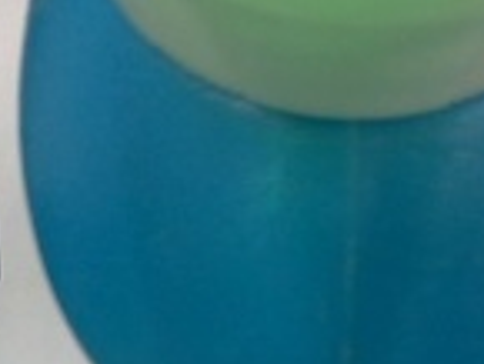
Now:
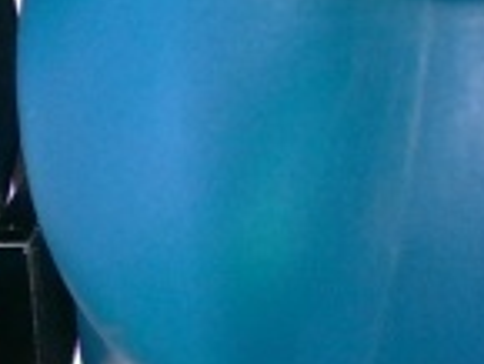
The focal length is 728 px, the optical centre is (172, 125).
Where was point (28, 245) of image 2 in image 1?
on the gripper
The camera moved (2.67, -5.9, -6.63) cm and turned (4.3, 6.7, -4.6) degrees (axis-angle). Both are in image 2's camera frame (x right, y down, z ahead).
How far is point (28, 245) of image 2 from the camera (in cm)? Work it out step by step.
Same point in image 1: it moves with the camera, so can't triangulate
Estimated depth ≈ 7.9 cm
